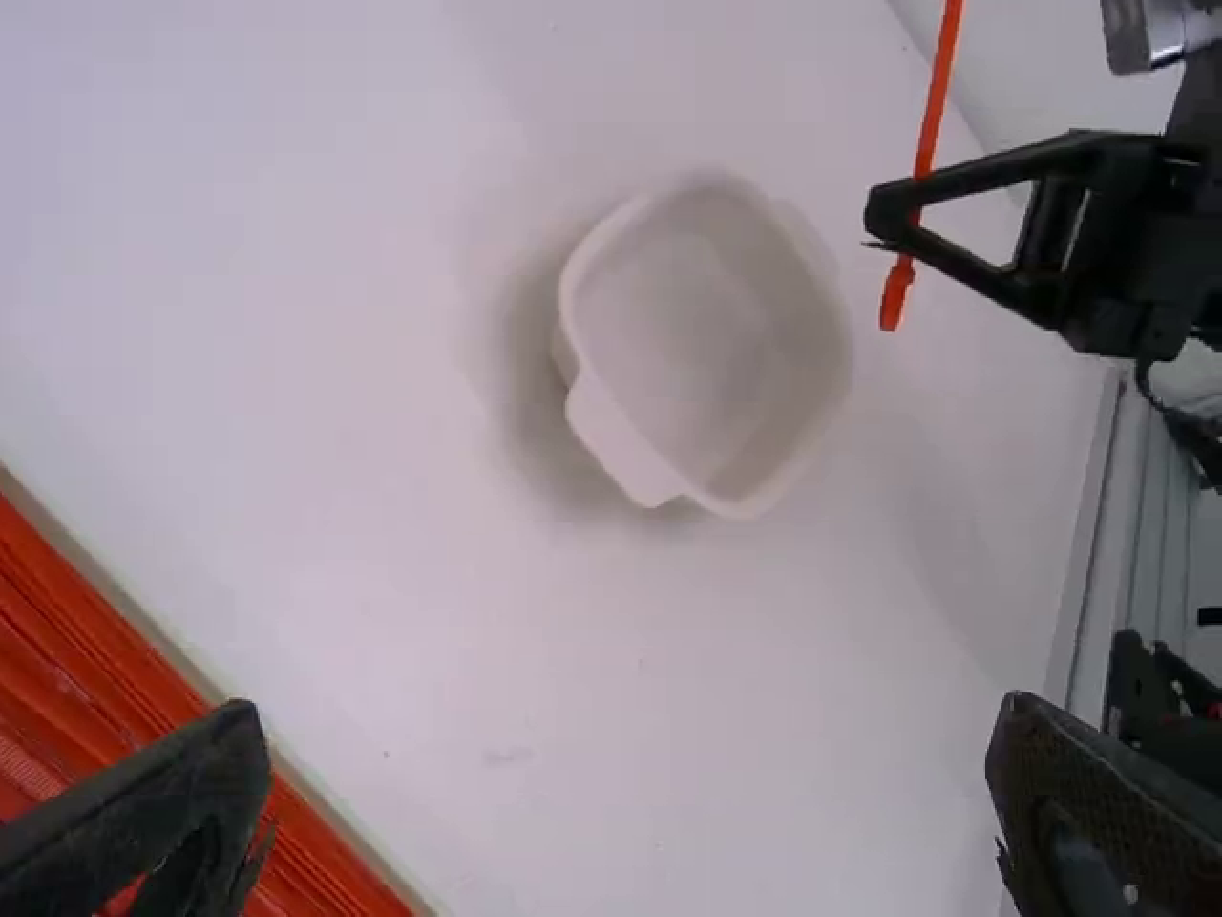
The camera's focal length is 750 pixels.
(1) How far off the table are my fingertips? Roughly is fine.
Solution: 177 mm.
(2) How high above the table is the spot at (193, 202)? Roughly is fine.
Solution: 0 mm.
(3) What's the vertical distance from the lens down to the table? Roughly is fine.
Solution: 258 mm.
